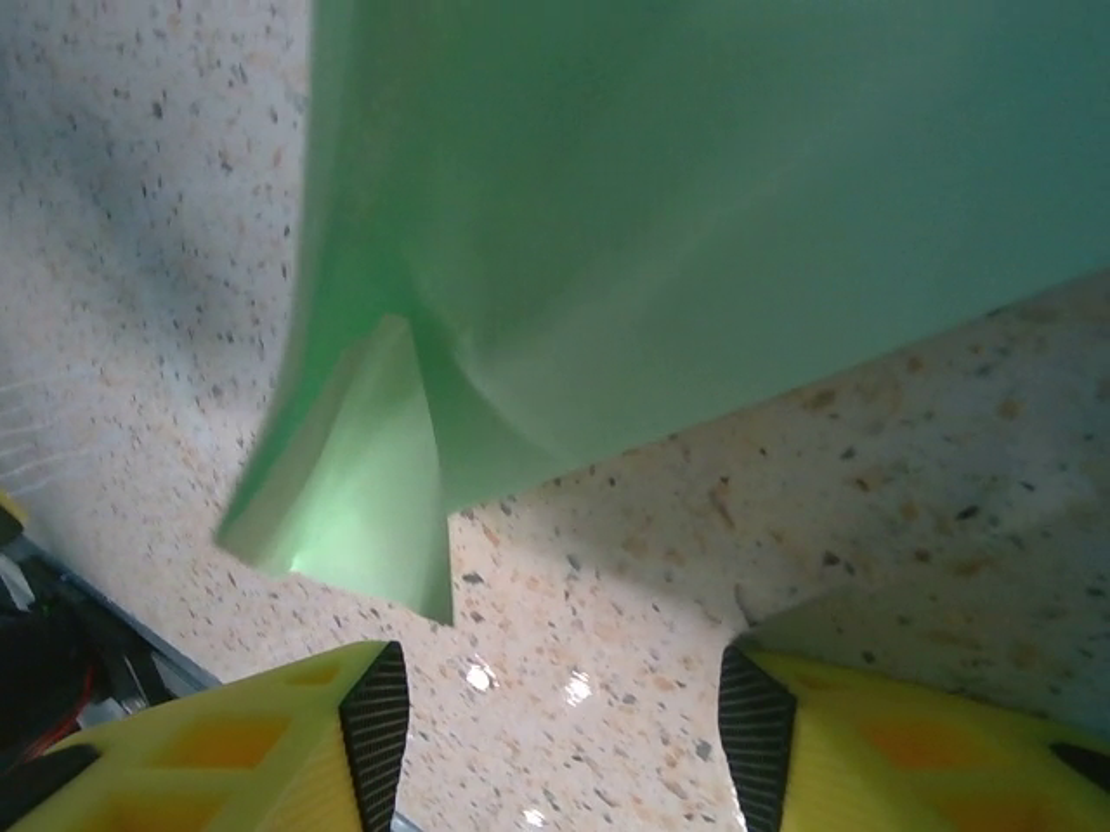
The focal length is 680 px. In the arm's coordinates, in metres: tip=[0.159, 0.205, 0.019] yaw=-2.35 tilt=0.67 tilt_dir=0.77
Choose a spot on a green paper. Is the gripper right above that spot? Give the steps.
Green paper: pixel (599, 224)
Going straight down, the gripper lands at: (623, 621)
Offset right in the image ≈ -0.004 m
Offset up in the image ≈ 0.058 m
Image right, in the arm's axes = (cos(yaw), sin(yaw)) = (cos(-2.35), sin(-2.35)) = (-0.703, -0.711)
Image up, in the arm's axes = (-sin(yaw), cos(yaw)) = (0.711, -0.703)
Move = offset right * image right + offset up * image up = -0.004 * (-0.703, -0.711) + 0.058 * (0.711, -0.703) = (0.044, -0.038) m
Goal = tip + move = (0.159, 0.205) + (0.044, -0.038) = (0.203, 0.167) m
Length of the move = sqrt(0.044^2 + (-0.038)^2) = 0.058 m
Lined up (within 0.02 m)? 0.058 >= 0.02, so no
